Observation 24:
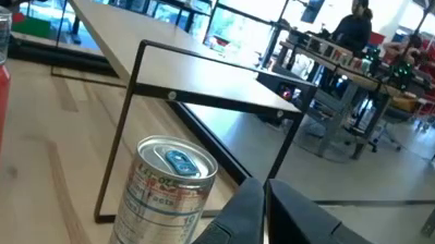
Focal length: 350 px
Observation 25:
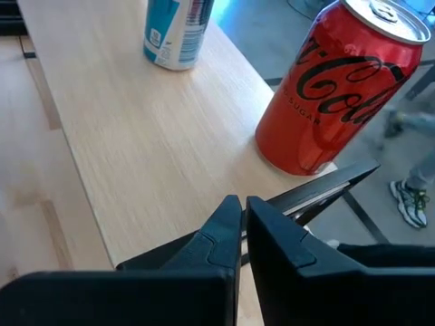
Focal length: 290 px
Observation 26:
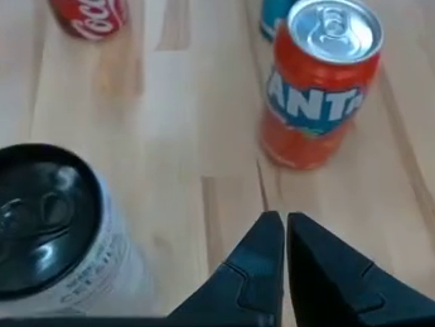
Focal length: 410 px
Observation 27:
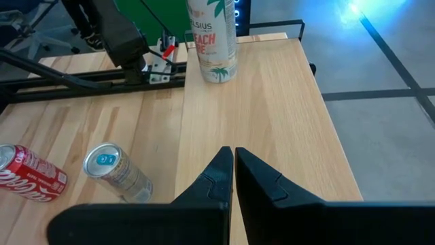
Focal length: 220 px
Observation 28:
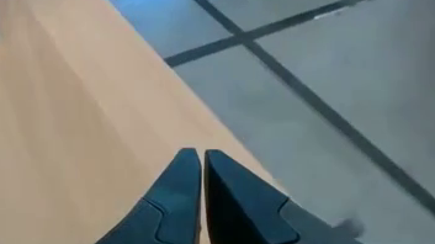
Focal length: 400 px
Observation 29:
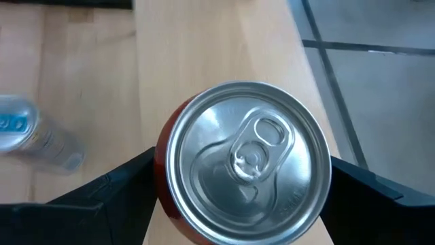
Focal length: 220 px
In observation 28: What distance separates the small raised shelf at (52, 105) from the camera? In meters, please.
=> 0.31
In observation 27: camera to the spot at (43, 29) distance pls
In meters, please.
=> 2.46
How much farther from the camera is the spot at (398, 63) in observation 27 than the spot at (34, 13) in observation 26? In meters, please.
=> 1.26
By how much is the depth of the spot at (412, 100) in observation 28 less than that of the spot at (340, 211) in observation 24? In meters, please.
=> 0.47
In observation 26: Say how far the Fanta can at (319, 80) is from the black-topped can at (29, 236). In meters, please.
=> 0.16
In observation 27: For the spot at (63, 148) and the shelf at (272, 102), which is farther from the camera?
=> spot at (63, 148)
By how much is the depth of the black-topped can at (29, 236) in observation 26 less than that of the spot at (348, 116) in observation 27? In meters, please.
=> 1.26
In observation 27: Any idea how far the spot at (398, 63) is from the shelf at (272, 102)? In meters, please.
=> 1.92
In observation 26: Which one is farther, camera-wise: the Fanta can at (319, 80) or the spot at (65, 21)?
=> spot at (65, 21)
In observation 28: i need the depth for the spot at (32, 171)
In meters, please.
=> 0.27
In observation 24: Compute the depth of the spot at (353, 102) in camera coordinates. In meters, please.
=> 3.27
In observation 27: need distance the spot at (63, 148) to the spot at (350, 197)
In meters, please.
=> 0.54
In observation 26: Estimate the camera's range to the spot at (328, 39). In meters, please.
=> 0.22
